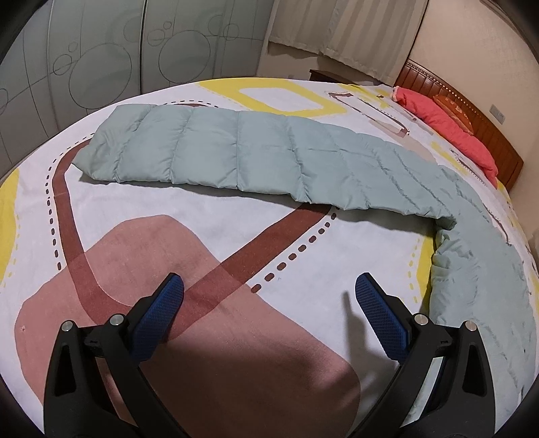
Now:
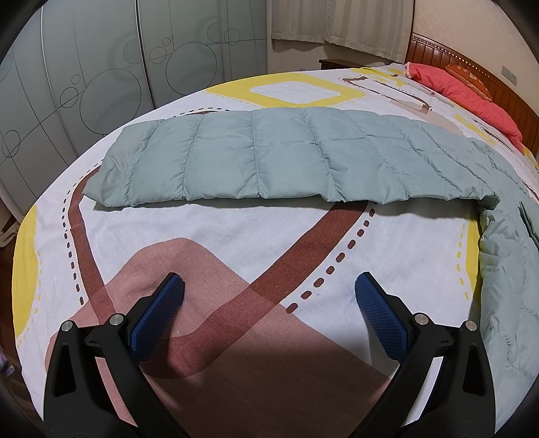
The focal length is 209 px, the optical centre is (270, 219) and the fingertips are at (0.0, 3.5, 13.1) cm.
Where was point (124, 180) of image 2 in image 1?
[113, 157]
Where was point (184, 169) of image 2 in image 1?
[172, 155]
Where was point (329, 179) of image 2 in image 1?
[300, 182]
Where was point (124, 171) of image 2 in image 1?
[114, 147]
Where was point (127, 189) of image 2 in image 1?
[115, 166]
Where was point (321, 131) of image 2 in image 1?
[299, 140]
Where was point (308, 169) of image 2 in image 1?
[282, 171]
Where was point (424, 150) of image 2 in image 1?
[391, 169]
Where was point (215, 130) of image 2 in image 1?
[204, 124]
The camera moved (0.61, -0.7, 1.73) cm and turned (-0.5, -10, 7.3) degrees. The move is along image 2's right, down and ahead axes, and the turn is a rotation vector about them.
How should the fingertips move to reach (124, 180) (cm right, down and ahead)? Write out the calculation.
In image 1: (113, 157)
Lens distortion: too large to triangulate
Depth by eye ≈ 14.1 cm
Right of the camera ≈ -12.2 cm
Down from the camera ≈ -3.2 cm
From the fingertips = (right, down, depth) - fingertips = (-12.2, -3.2, 14.1) - (0.0, 3.5, 13.1) = (-12.2, -6.7, 1.0) cm
Between the fingers? no
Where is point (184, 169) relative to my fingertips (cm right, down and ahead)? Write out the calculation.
In image 1: (172, 155)
Lens distortion: too large to triangulate
Depth by eye ≈ 14.5 cm
Right of the camera ≈ -6.5 cm
Down from the camera ≈ -3.8 cm
From the fingertips = (right, down, depth) - fingertips = (-6.5, -3.8, 14.5) - (0.0, 3.5, 13.1) = (-6.5, -7.3, 1.4) cm
Between the fingers? no
